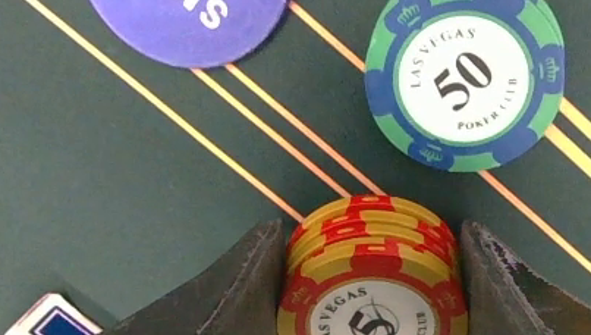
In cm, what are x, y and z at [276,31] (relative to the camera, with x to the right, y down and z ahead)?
(-0.4, -3.0, 14.2)

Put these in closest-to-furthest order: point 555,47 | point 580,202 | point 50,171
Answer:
1. point 555,47
2. point 580,202
3. point 50,171

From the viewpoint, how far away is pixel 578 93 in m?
0.129

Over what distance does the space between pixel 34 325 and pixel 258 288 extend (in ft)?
0.305

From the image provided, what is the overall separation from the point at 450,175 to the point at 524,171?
0.017m

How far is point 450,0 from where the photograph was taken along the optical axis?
0.392 ft

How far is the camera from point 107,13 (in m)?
0.147

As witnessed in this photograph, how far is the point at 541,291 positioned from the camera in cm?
9.5

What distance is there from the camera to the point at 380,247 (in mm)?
125

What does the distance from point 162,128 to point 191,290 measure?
64 millimetres

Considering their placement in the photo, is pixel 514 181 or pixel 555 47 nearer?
pixel 555 47

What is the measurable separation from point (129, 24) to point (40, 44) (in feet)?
0.085

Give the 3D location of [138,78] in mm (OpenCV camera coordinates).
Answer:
(-36, -21, 155)

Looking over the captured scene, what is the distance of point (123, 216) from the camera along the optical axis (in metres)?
0.173

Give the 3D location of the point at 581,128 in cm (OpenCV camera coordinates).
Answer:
(6.2, -0.8, 13.2)

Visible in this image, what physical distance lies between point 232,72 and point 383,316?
64 mm

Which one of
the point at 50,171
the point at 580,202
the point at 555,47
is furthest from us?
the point at 50,171

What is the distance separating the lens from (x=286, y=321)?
0.132 m

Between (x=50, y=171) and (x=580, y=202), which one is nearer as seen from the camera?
(x=580, y=202)

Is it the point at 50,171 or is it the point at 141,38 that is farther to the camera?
the point at 50,171

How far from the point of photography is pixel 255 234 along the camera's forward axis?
0.437 ft

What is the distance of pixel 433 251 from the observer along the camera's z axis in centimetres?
12.8

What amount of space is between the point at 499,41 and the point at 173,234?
97mm
